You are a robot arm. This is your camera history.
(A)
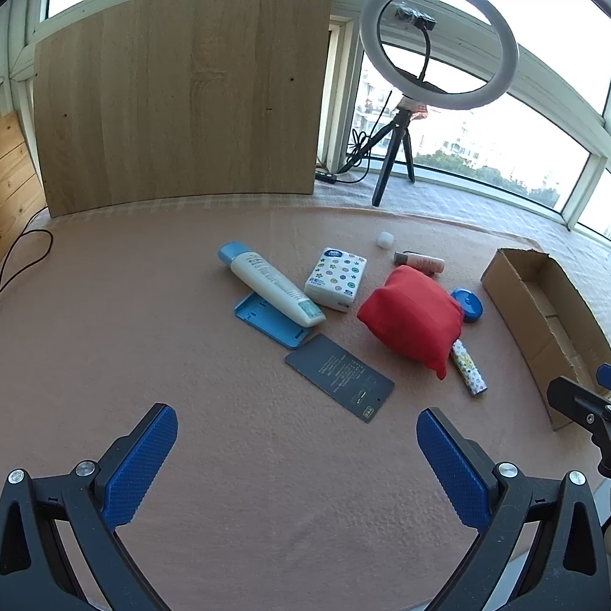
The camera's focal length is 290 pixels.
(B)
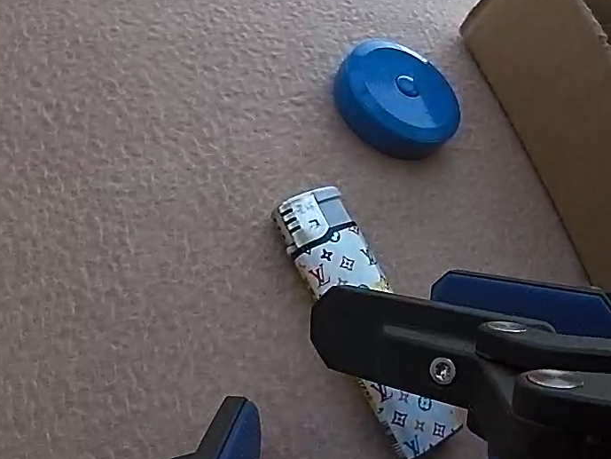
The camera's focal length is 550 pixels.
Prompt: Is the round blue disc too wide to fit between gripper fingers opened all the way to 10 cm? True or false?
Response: false

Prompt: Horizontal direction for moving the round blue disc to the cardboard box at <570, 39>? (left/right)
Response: right

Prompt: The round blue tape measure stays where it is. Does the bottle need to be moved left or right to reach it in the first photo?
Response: right

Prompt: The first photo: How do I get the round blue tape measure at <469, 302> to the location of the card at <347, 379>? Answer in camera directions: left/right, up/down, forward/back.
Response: left: 17.7 cm; down: 7.9 cm; back: 6.1 cm

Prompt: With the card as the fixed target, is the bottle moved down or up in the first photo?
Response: down

